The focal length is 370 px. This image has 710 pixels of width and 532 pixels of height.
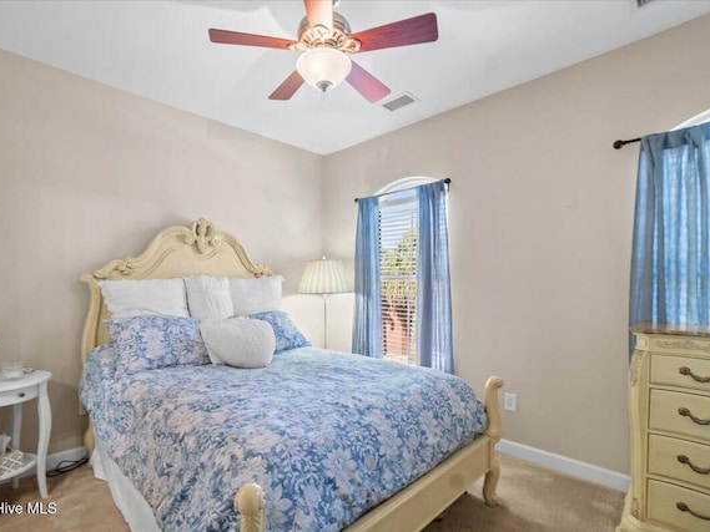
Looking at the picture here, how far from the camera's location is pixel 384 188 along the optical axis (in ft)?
11.8

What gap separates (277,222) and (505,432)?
8.82ft

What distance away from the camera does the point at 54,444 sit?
7.71 ft

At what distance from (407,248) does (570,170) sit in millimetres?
1428

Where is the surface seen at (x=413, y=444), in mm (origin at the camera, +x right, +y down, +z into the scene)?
(243, 745, 1563)

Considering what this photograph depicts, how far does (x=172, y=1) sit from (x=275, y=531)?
2.33m

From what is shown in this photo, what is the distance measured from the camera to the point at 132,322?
221 centimetres

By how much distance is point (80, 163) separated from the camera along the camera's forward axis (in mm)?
2493

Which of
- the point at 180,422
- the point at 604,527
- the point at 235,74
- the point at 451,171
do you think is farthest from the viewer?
the point at 451,171

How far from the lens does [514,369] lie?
106 inches

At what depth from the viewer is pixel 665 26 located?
2.13m

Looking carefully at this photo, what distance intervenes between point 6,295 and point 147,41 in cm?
175

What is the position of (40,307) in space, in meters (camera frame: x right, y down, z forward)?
(-2.02, 0.26, 2.31)

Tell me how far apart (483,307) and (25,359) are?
3095mm

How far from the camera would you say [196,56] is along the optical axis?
7.52 ft

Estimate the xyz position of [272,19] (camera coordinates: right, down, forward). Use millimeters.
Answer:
(-443, -1322, 1972)

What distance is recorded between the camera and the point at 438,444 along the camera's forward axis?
1.69m

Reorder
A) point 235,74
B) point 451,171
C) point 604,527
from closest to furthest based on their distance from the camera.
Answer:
point 604,527 < point 235,74 < point 451,171

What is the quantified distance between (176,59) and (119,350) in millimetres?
1831

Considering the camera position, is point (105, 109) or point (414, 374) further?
point (105, 109)

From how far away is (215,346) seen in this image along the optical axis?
2.27 meters

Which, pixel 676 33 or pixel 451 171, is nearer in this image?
pixel 676 33

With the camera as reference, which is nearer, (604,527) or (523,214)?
(604,527)
